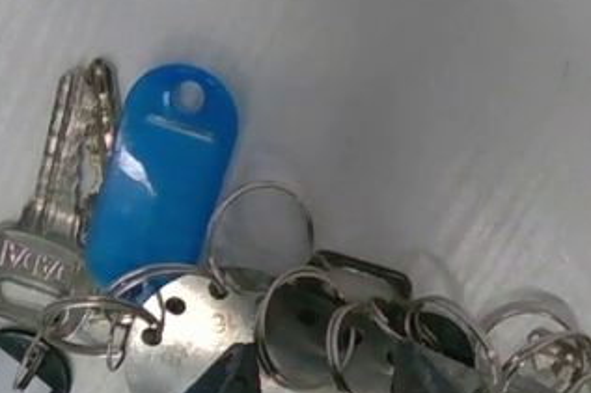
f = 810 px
Tapping the blue tag seen at column 168, row 162 on its right side as the camera sees it: will that move the blue tag seen at column 168, row 162 away from the key seen at column 30, row 254?
Answer: No
Going left to right through the image, is the blue tag seen at column 168, row 162 the first of the blue tag seen at column 168, row 162 and the key seen at column 30, row 254 you would count?
Answer: No
